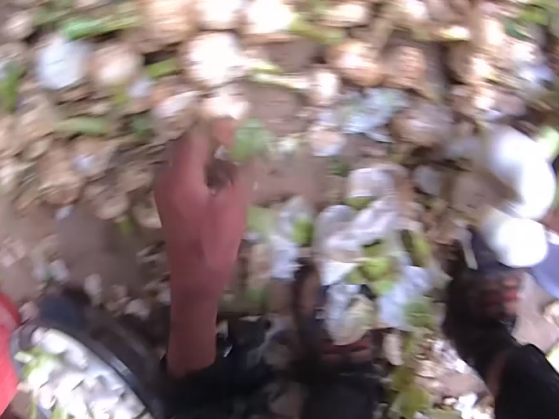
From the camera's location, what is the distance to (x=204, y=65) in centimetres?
31.2

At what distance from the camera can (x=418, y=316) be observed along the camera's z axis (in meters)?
0.428

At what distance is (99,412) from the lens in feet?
1.626

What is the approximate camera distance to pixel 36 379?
494 mm

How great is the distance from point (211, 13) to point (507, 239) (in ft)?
0.956

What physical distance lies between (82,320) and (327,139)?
15.60 inches

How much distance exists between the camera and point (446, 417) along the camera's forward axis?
48.0 cm

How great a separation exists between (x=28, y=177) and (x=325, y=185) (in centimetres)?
35.4

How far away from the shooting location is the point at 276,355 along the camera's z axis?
1.630 ft

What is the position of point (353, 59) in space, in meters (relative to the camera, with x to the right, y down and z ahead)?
(0.069, -0.140, 0.345)

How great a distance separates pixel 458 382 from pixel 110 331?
0.514 metres

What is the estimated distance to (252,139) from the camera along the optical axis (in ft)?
1.413

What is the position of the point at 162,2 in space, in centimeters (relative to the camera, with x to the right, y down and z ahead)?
(-8.7, -15.6, 25.8)

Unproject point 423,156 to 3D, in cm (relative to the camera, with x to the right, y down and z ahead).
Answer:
(15.3, -5.6, 39.6)

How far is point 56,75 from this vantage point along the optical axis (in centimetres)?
30.5

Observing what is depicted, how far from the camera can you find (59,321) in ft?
1.560
